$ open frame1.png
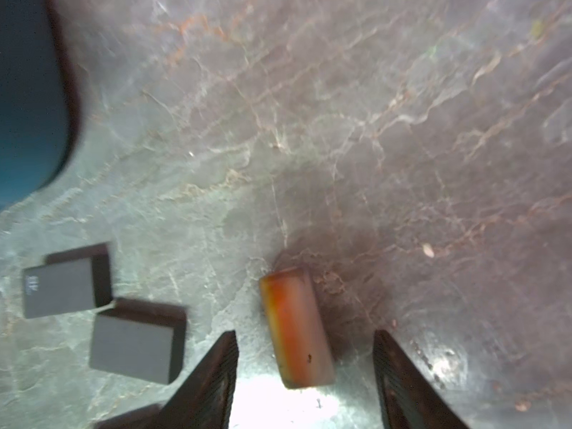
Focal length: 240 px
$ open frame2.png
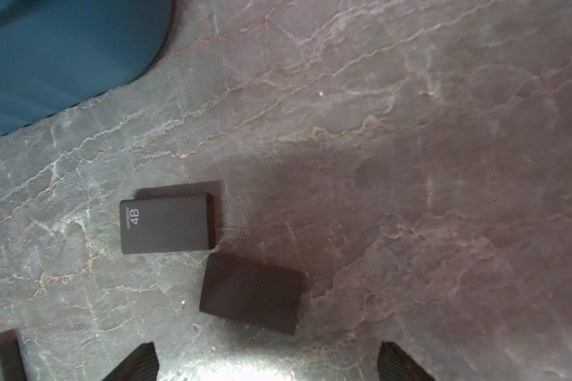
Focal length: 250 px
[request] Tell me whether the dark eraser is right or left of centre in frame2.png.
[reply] Left
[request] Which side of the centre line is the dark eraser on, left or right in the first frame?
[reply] Left
